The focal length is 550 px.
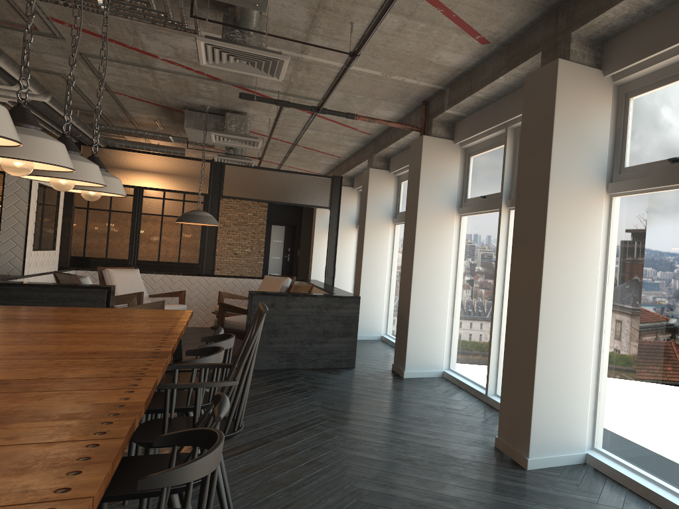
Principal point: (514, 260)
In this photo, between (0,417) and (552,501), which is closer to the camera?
(0,417)

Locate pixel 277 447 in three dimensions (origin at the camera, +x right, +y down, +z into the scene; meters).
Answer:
(-1.55, 1.23, 3.63)

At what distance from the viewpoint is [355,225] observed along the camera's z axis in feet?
36.9

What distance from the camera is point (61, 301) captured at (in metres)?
5.12

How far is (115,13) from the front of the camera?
3.97 meters

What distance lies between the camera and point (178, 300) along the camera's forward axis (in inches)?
335

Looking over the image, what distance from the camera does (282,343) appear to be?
6.01m

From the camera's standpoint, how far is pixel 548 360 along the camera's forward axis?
3.60m

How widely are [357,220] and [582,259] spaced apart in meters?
8.44

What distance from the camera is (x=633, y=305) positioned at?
358 centimetres

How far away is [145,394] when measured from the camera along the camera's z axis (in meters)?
1.81

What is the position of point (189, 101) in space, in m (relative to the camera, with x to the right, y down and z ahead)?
(-4.14, -2.02, 7.03)

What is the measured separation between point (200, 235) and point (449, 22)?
26.7 ft

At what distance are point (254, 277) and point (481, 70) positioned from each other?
234 inches

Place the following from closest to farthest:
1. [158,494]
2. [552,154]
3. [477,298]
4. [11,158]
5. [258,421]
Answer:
[158,494] < [11,158] < [552,154] < [258,421] < [477,298]

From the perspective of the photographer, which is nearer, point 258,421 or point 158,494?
point 158,494

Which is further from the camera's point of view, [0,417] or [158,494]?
[158,494]

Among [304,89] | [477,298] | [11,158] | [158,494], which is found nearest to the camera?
[158,494]

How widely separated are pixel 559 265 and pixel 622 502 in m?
1.47

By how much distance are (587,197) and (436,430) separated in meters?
2.11

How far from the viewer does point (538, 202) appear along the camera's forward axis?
369cm

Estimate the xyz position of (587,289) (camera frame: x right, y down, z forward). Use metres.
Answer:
(0.49, 0.20, 3.73)

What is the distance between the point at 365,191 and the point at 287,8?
4729 millimetres
